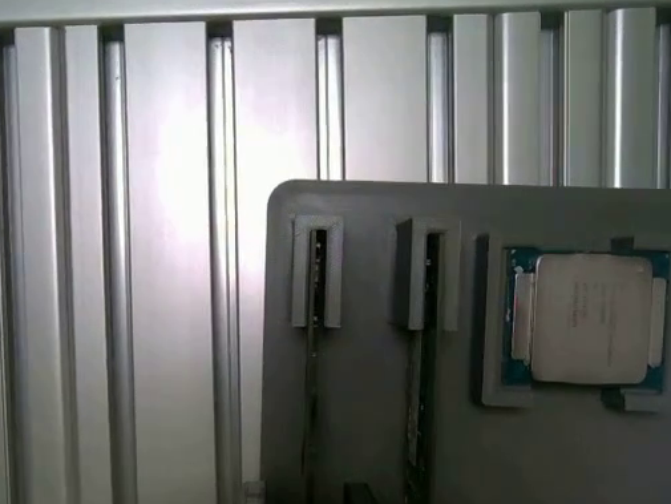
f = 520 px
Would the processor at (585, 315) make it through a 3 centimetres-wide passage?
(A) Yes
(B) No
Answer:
B
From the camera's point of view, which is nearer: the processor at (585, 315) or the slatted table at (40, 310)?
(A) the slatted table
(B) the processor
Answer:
B
